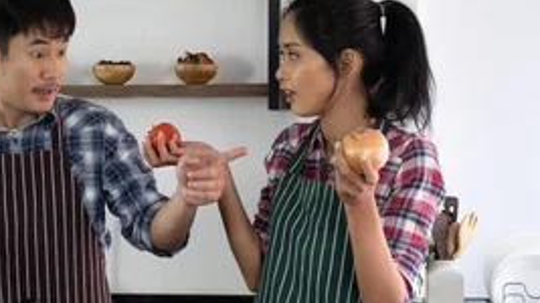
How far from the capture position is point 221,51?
4361 mm

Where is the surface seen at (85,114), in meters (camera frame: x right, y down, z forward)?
(-0.40, -0.08, 2.98)

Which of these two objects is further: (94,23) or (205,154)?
(94,23)

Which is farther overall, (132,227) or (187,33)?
(187,33)

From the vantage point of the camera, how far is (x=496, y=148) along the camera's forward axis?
4.36m

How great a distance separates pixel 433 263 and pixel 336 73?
148 cm

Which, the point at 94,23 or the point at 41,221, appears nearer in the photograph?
the point at 41,221

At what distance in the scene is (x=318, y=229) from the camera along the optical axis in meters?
2.72

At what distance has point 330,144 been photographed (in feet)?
9.22

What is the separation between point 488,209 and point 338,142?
1.81 metres

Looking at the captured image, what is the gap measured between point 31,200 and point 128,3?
1.55m

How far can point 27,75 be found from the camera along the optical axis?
2811mm

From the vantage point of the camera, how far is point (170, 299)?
4.42 meters

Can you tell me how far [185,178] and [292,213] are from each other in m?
0.29

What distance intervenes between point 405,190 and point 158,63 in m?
1.86

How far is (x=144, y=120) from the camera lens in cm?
443

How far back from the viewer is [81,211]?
2970 mm

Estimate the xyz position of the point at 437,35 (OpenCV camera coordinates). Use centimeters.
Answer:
(52, -36, 434)

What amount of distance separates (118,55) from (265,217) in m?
1.61

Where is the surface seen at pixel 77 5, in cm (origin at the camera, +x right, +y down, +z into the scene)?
(-61, -47, 440)

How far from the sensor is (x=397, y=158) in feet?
8.87
